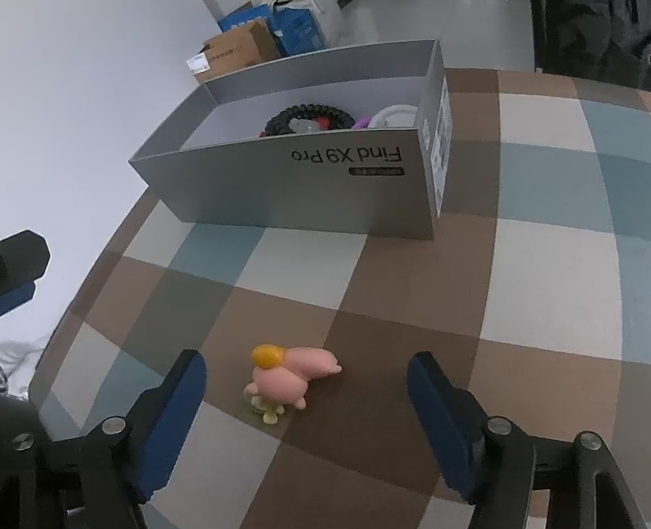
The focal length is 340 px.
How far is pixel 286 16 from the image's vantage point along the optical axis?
1062 millimetres

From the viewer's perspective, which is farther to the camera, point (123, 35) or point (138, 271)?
point (123, 35)

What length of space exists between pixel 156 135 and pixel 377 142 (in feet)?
0.530

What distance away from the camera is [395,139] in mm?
114

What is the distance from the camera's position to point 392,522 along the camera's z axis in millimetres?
92

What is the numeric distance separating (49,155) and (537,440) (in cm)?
107.3

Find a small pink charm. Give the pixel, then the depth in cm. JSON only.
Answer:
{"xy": [293, 376], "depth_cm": 11.9}

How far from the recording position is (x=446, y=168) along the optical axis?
17.3 centimetres

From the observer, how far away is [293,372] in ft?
0.393

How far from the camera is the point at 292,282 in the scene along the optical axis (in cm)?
16.7

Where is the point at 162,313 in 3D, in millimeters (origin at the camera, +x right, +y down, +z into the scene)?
(-97, 29, 186)

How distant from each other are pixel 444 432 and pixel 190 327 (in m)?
0.142

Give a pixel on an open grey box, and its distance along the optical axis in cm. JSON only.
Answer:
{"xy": [299, 190], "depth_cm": 15.6}

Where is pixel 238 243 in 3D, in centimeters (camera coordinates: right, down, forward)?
(-5.1, -1.2, 19.7)

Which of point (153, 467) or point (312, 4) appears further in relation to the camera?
point (312, 4)

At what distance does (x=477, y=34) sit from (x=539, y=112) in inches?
53.71

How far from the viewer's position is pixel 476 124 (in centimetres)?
18.9

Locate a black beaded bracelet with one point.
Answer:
(308,116)

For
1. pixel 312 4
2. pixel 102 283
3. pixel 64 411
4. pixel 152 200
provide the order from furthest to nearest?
pixel 312 4, pixel 152 200, pixel 102 283, pixel 64 411

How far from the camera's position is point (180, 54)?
946mm
